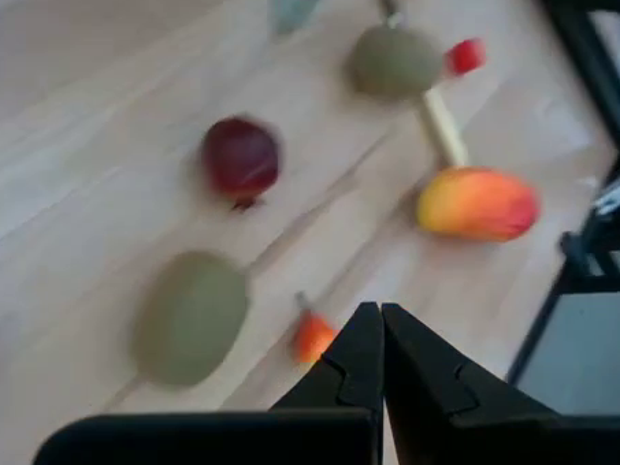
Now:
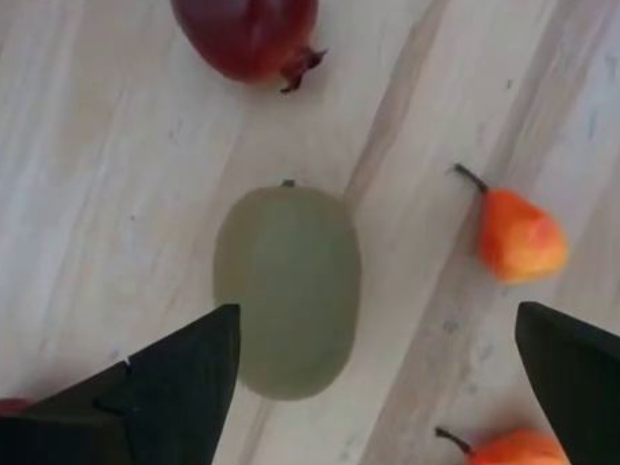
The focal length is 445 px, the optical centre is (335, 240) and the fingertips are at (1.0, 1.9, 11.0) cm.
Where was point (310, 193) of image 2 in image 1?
[225, 266]
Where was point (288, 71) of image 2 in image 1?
[243, 200]
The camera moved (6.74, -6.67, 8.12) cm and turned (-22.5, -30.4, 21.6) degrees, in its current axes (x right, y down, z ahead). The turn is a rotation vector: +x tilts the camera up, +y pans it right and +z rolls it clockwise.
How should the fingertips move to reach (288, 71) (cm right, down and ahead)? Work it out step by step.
Match in image 1: (243, 200)
Lens distortion: small
Corrected for the turn = (243, 200) rotated by (22.5, 30.4, -21.6) degrees = (439, -1)
Disparity in x = 439 - 288 = 151 px
Pixels from centre = 439 - 335 = 104 px
Depth = (focal length * move right - pixels from centre * move ahead) / disparity = (445 * 6.74 - 104 * 8.12) / 151 = (2999.3 - 844.48) / 151 = 2154.82 / 151 = 14.3 cm
Right of the camera = (x - centre x) * depth / focal length = (288 - 335) * 14.3 / 445 = -1.5 cm
Down from the camera = (y - centre y) * depth / focal length = (71 - 240) * 14.3 / 445 = -5.4 cm
From the fingertips = (right, down, depth) - fingertips = (-1.5, -5.4, 14.3) - (1.0, 1.9, 11.0) = (-2.5, -7.3, 3.3) cm
Between the fingers? no
